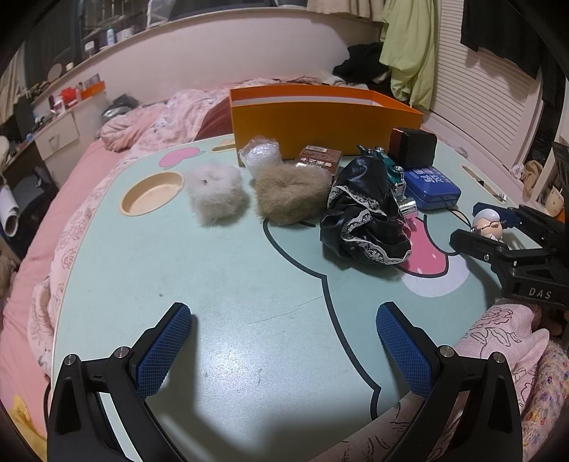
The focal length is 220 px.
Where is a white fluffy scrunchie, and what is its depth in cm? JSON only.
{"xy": [213, 195], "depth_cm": 14.8}
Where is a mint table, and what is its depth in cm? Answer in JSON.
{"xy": [248, 277], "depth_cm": 13.0}
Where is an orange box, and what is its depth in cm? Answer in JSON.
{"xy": [320, 120], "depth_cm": 19.4}
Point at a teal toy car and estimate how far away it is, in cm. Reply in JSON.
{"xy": [395, 177], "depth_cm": 16.8}
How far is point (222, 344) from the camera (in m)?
0.102
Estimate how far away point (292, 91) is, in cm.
26.6
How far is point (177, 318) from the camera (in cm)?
9.2
